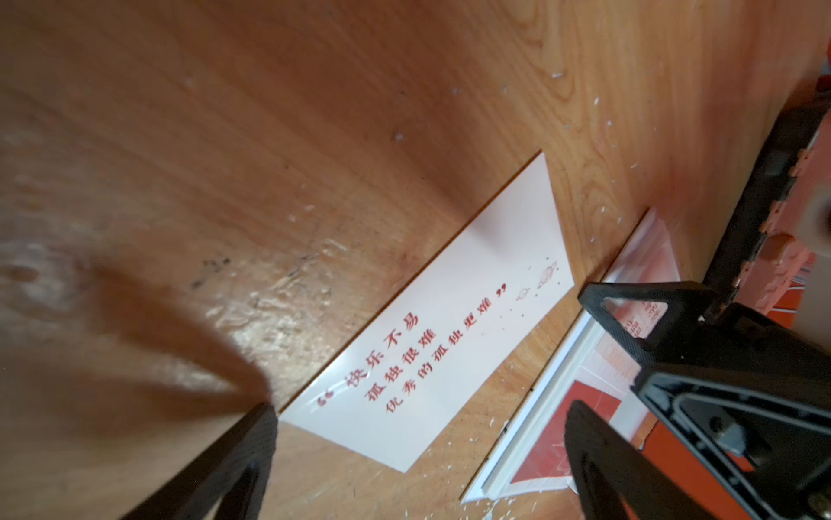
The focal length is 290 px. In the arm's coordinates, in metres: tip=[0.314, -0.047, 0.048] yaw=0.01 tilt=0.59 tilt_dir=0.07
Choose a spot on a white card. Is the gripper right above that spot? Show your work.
White card: pixel (408, 372)
Spot straight below the gripper: (380, 359)
Error right in the image ≈ 0.013 m
Error up in the image ≈ -0.015 m
Image right, in the arm's axes = (cos(yaw), sin(yaw)) = (cos(0.01), sin(0.01)) = (1.000, 0.010)
Image up, in the arm's axes = (-sin(yaw), cos(yaw)) = (-0.010, 1.000)
Move = error right × image right + error up × image up = 0.013 × (1.000, 0.010) + (-0.015) × (-0.010, 1.000) = (0.013, -0.015) m
New position = tip + move = (0.314, -0.047) + (0.013, -0.015) = (0.327, -0.062) m
Length of the move = √(0.013² + (-0.015)²) = 0.01985 m
Lined up (within 0.02 m)? 0.01985 < 0.02, so yes
